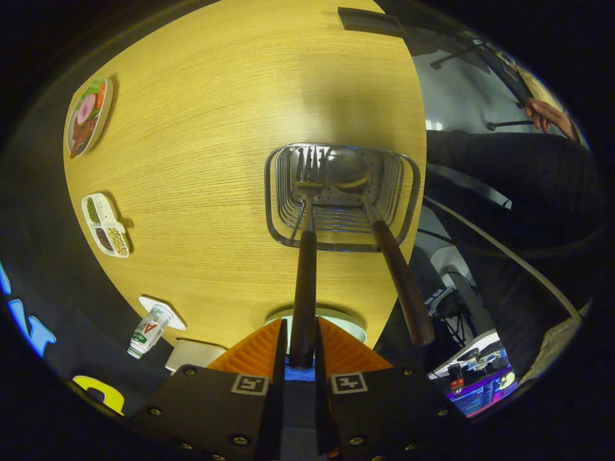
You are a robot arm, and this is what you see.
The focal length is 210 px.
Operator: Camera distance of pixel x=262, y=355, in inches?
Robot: Estimated at 3.6 inches.
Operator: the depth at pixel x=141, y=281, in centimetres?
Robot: That's 35.0 centimetres.
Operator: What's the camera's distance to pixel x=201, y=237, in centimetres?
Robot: 27.6 centimetres or so.
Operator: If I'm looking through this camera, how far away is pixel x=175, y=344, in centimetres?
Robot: 49.3 centimetres from the camera.
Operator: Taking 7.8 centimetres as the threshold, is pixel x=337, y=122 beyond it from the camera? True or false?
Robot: true
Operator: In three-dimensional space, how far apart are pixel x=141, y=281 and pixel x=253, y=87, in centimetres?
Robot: The distance is about 49.4 centimetres.
